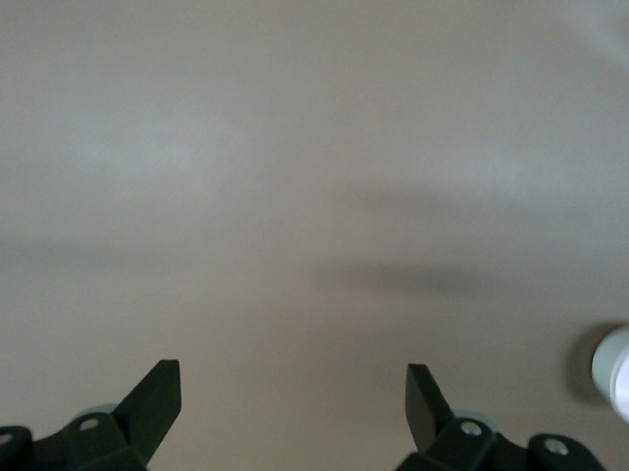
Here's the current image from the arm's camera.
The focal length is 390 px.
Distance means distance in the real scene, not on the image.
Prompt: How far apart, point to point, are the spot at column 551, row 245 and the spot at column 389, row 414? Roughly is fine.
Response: Around 29 cm, point to point.

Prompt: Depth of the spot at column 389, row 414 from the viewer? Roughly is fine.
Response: It's 48 cm away.

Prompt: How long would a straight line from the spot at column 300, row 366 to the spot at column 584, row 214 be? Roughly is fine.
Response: That's roughly 39 cm.

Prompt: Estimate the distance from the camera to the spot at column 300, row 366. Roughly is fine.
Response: Maybe 47 cm.

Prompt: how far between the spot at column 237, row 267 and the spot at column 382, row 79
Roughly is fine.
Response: roughly 27 cm

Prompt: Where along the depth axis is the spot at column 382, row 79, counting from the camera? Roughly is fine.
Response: It's about 43 cm away.

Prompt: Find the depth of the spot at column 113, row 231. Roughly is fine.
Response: Maybe 44 cm.

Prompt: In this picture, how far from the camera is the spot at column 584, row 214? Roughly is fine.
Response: Roughly 46 cm from the viewpoint.

